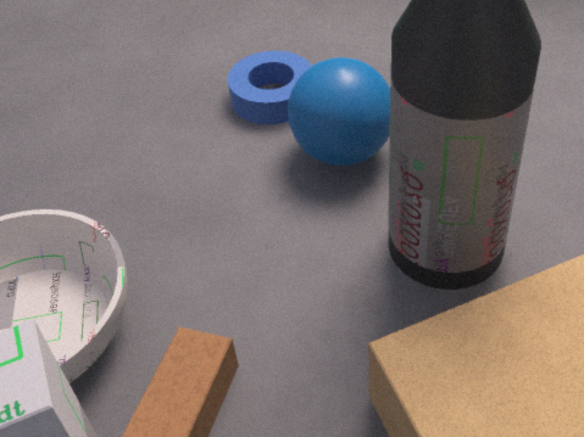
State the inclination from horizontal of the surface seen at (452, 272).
Roughly 89 deg.
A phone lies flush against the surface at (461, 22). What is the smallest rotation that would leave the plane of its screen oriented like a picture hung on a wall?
Roughly 27 deg.
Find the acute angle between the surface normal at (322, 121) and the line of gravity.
Roughly 62 deg.
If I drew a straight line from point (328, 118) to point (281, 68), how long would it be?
Roughly 114 mm.
